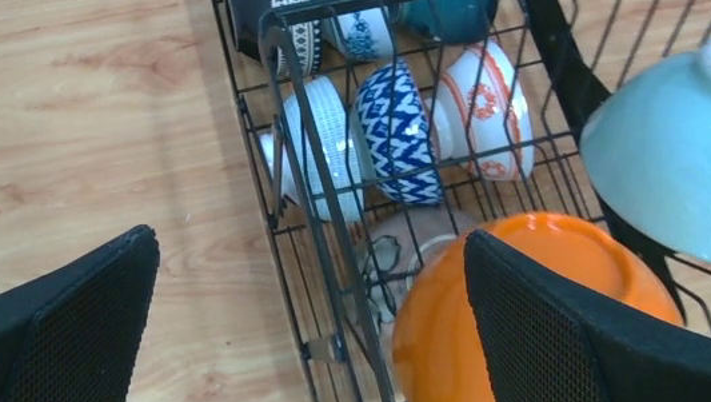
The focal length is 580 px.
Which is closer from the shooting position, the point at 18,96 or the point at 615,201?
the point at 615,201

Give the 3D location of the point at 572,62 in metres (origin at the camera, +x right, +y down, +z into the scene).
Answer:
(0.177, -0.114, 0.480)

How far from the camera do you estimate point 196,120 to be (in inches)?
19.31

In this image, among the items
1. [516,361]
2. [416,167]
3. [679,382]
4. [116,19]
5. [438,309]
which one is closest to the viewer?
[679,382]

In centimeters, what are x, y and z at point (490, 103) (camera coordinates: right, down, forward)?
(9.5, -7.0, 41.4)

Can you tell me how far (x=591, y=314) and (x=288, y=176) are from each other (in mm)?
320

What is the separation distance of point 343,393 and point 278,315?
0.258 feet

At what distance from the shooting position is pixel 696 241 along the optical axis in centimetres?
25.2

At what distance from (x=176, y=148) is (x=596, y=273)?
36.6 centimetres

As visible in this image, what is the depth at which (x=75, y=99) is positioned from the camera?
1.568 ft

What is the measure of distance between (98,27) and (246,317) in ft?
0.951

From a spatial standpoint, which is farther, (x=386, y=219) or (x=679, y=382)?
(x=386, y=219)

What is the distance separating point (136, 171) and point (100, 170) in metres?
0.030

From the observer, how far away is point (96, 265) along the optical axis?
110 millimetres

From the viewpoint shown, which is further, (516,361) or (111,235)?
(111,235)

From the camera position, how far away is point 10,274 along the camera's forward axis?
439mm

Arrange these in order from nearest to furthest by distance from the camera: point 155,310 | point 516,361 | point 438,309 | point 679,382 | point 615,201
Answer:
point 679,382
point 516,361
point 438,309
point 615,201
point 155,310

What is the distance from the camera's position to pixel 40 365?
0.086 m

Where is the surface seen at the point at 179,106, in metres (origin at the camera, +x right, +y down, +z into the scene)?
(-0.155, -0.083, 0.491)

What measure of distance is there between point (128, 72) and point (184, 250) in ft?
0.548

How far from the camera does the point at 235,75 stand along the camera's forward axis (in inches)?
19.78

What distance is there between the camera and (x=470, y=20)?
1.416 ft

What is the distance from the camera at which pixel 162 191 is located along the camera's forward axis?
473 mm
